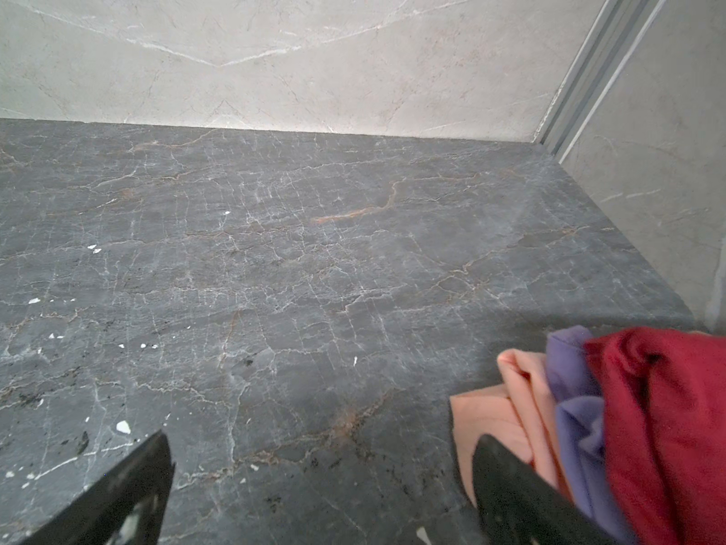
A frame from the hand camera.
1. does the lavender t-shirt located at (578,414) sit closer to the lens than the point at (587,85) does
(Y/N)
Y
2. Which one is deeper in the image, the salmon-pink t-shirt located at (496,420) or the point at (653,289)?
the point at (653,289)
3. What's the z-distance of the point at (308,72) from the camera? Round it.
0.37 metres
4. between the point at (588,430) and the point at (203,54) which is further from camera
the point at (203,54)
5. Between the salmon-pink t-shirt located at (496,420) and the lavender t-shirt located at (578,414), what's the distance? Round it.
0.03 metres
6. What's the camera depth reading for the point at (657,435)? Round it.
0.12 metres
